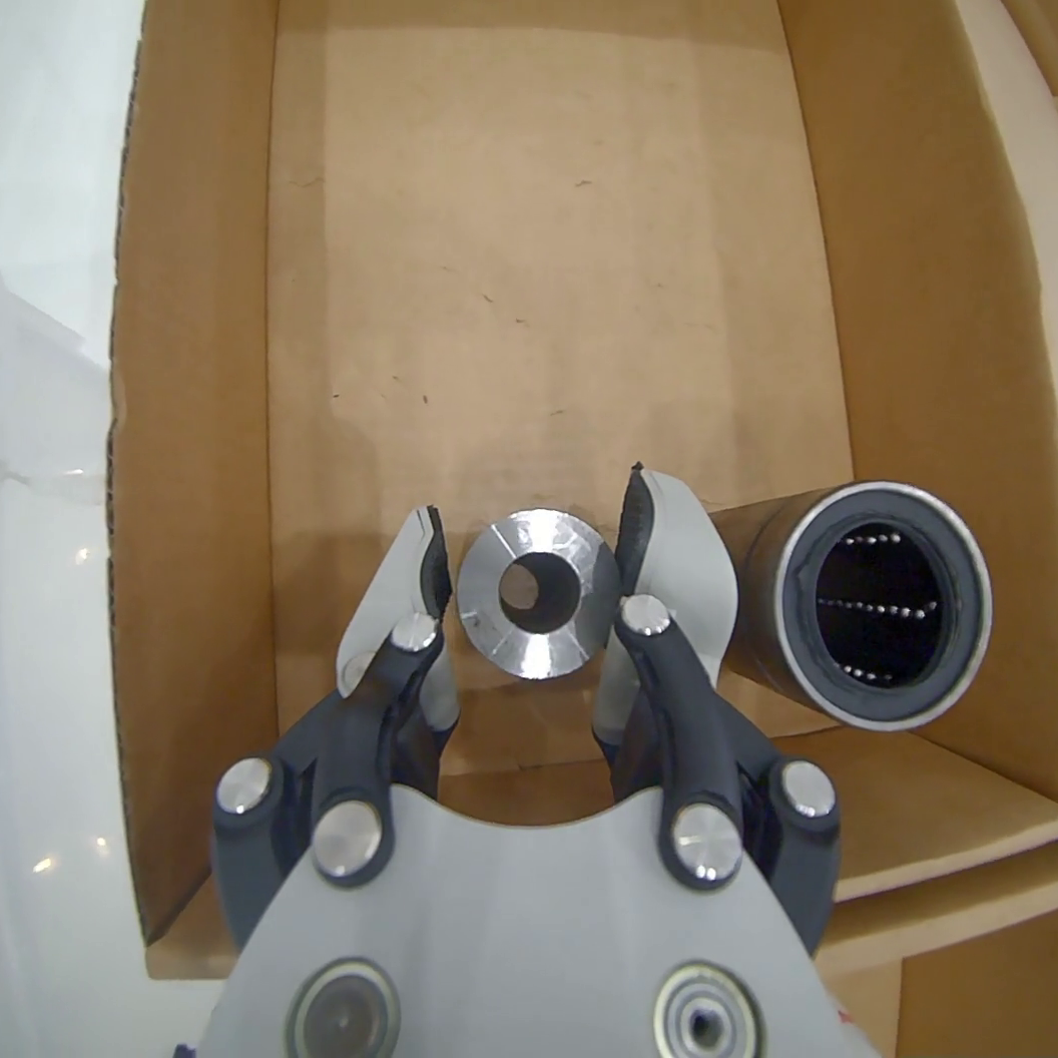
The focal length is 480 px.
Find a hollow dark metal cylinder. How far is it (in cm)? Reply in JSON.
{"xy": [866, 593], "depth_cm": 11.9}
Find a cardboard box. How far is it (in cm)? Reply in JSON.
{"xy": [473, 258], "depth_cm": 16.4}
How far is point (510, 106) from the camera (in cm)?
16.9
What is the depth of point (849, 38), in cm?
15.5
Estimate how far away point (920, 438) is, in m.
0.15
